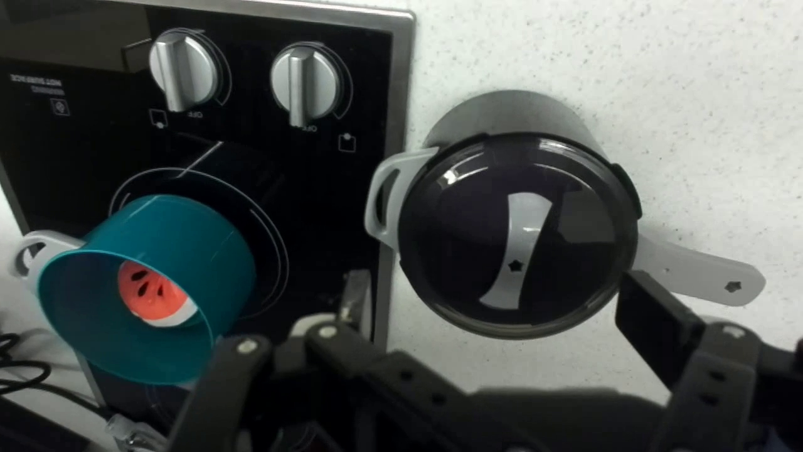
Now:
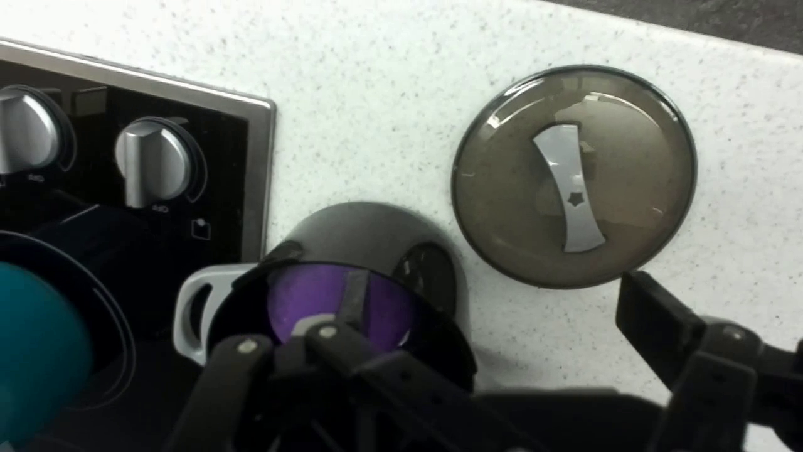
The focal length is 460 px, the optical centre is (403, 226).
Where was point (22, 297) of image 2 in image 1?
[201, 221]
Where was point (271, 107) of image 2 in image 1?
[412, 17]
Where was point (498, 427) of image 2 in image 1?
on the gripper
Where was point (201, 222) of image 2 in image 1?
[347, 136]
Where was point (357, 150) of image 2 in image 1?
[492, 49]
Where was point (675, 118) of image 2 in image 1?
out of view
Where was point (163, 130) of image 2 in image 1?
[315, 53]
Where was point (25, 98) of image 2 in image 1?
[187, 39]
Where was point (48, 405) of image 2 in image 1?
[238, 308]
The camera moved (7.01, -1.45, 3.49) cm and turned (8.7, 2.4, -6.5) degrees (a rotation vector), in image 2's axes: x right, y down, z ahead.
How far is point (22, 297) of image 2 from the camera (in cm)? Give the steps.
Same point in image 1: (201, 221)
Lens distortion: small
Without the rotation = (201, 221) rotated by (-8.7, -2.4, 6.5) degrees = (174, 267)
Parallax in x = 174 - 22 = 152 px
Pixels from centre = 174 - 403 = -229 px
Depth = (focal length * move right - pixels from centre * move ahead) / parallax = (460 * 7.01 - (-229) * 3.49) / 152 = (3224.6 - (-799.21)) / 152 = 4023.81 / 152 = 26.5 cm
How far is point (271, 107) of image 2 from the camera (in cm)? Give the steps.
Same point in image 1: (412, 17)
Lens distortion: small
Without the rotation = (412, 17) rotated by (-8.7, -2.4, 6.5) degrees = (411, 98)
Parallax in x = 411 - 271 = 140 px
Pixels from centre = 411 - 403 = 8 px
Depth = (focal length * move right - pixels from centre * move ahead) / parallax = (460 * 7.01 - 8 * 3.49) / 140 = (3224.6 - 27.92) / 140 = 3196.68 / 140 = 22.8 cm
